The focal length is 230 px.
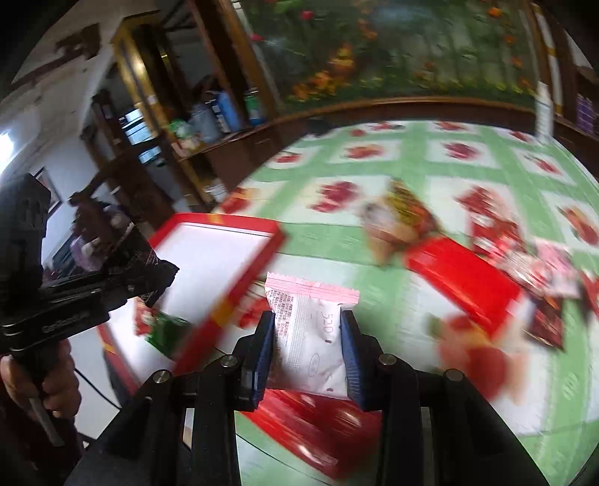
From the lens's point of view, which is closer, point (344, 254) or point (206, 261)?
point (344, 254)

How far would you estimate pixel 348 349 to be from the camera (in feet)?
0.305

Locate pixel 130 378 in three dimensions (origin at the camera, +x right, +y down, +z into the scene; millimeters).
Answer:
(-202, 140, 180)

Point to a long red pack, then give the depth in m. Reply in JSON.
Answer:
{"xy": [464, 280], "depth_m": 0.158}

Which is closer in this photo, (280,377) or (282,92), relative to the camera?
(280,377)

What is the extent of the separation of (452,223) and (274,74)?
153.9 cm

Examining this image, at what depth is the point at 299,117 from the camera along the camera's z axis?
126.4cm

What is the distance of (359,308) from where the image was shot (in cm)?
19.3

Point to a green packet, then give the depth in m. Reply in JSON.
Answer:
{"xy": [165, 333], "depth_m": 0.213}

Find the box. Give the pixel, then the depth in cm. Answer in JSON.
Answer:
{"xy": [210, 258], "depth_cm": 30.6}

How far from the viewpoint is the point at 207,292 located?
261 millimetres

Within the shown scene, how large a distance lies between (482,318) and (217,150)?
180.3 centimetres

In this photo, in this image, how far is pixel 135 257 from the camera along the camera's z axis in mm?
145

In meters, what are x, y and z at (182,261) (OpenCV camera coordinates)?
(-0.194, 0.007, 0.325)

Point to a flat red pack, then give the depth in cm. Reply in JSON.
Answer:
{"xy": [311, 423], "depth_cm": 12.2}

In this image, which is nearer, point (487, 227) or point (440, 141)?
point (487, 227)

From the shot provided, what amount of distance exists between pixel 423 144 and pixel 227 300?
46.9 cm

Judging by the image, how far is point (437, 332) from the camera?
0.499 ft

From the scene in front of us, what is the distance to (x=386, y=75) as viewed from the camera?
93.6 cm

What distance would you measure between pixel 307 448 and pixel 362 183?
0.347 meters

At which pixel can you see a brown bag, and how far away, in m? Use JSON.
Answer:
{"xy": [397, 221], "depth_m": 0.205}

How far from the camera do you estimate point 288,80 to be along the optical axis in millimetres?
1162
